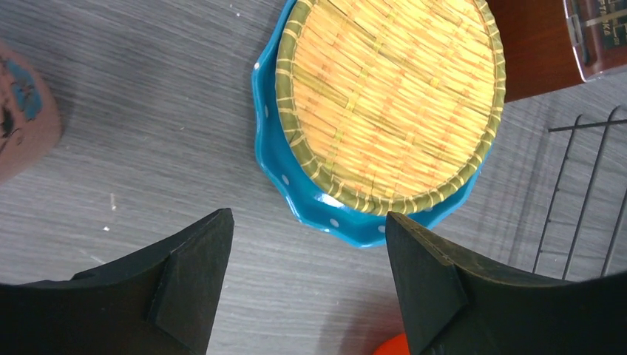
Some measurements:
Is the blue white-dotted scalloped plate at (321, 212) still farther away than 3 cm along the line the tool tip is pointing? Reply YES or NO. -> YES
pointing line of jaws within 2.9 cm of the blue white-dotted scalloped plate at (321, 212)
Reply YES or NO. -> NO
